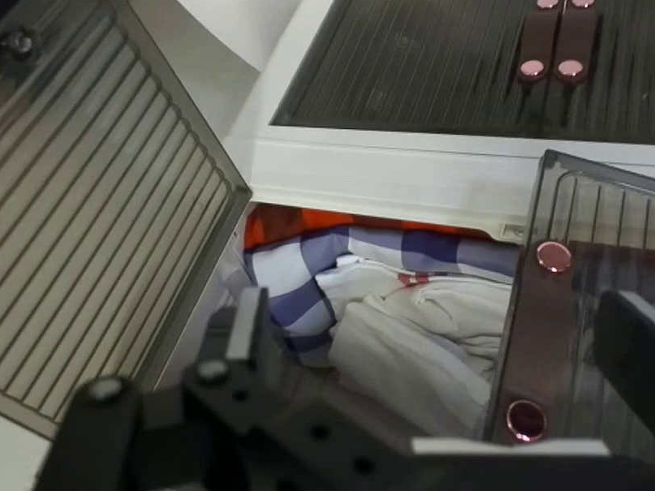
which farther the blue-and-white checked cloth located at (293, 282) vs point (312, 429): the blue-and-white checked cloth located at (293, 282)
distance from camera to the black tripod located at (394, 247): not visible
point (174, 210) depth: 37.1 centimeters
point (144, 47) range from camera: 33.7 centimeters
